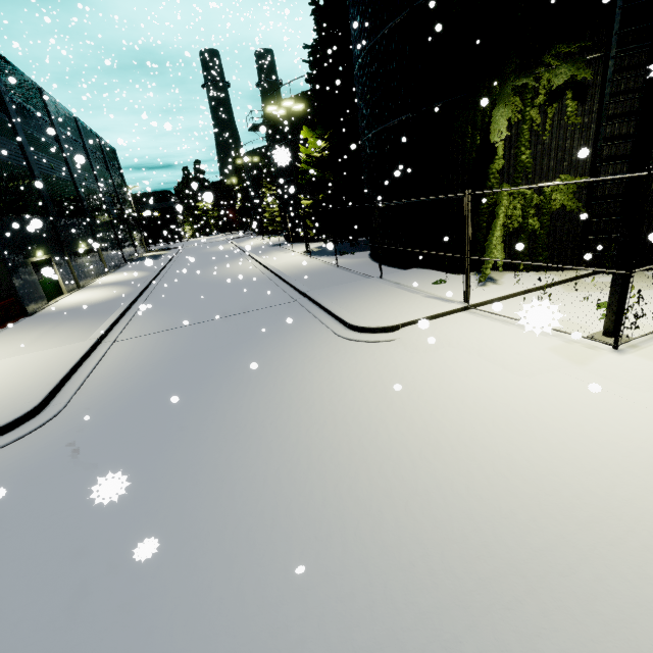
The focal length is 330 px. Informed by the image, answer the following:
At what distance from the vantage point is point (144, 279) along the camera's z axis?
26.6 meters

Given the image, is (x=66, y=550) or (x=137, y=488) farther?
(x=137, y=488)

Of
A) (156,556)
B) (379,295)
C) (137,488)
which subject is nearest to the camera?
(156,556)

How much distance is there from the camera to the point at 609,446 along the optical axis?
4.23m

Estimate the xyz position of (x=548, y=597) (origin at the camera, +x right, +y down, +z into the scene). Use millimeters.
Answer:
(1910, 2332, 2811)

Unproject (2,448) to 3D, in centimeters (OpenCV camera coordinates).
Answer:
(-606, 228, 611)

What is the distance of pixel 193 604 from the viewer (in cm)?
314

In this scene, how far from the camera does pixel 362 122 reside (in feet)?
52.7

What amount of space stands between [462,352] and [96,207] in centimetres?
3908

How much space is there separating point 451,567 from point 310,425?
2.83 meters

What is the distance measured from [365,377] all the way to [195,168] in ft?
279

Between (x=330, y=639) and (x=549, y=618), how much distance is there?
1.81 metres

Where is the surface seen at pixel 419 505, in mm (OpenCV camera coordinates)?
(1084, 2079, 3791)

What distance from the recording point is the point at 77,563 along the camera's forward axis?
3705 millimetres

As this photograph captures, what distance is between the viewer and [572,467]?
3.99 metres

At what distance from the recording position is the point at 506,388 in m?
5.71

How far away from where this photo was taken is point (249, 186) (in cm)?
5225

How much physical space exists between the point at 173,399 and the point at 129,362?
4.58 meters

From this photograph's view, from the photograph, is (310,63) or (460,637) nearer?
(460,637)

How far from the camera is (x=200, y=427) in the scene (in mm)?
5871

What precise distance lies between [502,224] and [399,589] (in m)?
11.6

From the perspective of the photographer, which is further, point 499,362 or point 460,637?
point 499,362

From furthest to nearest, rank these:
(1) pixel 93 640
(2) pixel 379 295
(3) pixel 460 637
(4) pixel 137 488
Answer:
1. (2) pixel 379 295
2. (4) pixel 137 488
3. (1) pixel 93 640
4. (3) pixel 460 637
